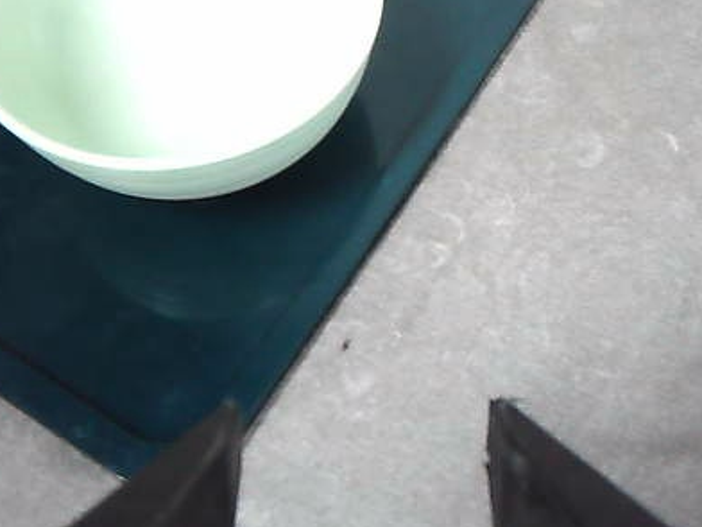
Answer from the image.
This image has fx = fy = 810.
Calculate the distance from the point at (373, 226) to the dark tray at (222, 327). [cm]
Approx. 6.2 cm

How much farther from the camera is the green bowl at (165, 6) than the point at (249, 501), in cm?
Approx. 6.1 cm

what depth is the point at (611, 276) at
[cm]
Approx. 27.9 cm

